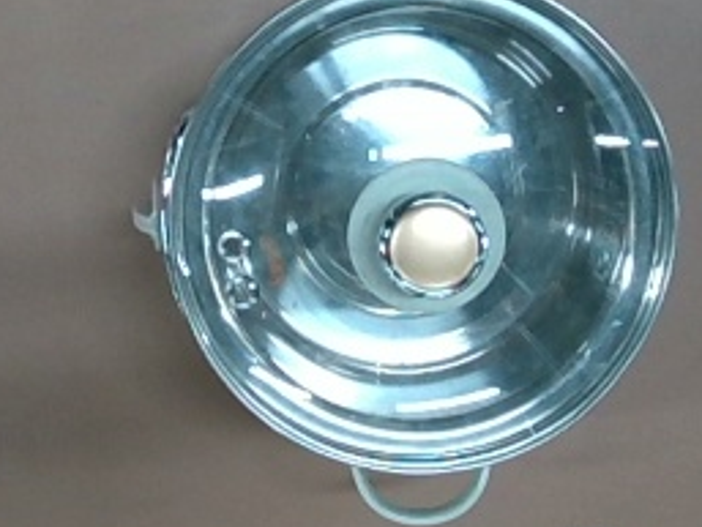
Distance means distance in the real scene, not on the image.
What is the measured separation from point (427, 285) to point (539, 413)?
12.0 centimetres

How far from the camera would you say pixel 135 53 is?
1.998 feet

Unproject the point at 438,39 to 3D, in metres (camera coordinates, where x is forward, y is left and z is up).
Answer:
(0.562, -0.047, 0.121)

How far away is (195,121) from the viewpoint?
1.638 feet

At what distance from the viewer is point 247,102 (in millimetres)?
516

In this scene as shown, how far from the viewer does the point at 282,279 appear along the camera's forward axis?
0.563 meters

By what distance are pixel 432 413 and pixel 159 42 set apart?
0.263 meters

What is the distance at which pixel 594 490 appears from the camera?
671 millimetres

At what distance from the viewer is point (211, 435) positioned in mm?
655

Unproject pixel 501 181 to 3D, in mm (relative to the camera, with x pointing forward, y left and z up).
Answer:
(594, -84, 47)

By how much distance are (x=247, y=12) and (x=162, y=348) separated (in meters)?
0.208

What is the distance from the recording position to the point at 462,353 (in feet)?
1.913

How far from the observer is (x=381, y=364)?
580mm

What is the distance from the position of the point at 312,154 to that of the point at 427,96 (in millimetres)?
72

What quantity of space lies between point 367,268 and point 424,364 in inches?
5.45

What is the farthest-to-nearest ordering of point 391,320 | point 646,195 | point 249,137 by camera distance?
point 391,320
point 249,137
point 646,195

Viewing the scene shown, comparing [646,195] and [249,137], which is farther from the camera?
[249,137]

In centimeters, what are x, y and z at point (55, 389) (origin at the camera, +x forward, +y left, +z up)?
(64.5, 17.9, -7.5)

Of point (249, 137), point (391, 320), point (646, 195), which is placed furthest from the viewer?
point (391, 320)

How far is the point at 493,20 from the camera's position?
498 millimetres

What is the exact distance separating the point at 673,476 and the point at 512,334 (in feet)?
0.569
